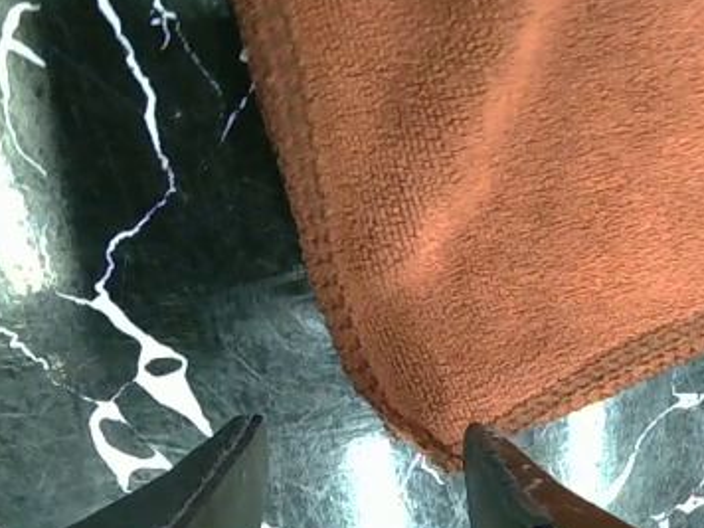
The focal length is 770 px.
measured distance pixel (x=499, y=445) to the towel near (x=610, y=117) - 74 mm
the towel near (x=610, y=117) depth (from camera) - 158 mm
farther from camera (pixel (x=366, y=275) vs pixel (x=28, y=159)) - Pixel (x=366, y=275)
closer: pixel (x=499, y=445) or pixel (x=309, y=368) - Pixel (x=499, y=445)
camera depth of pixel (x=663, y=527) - 227 mm
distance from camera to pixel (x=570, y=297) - 173 mm
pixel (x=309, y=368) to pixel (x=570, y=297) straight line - 61 mm
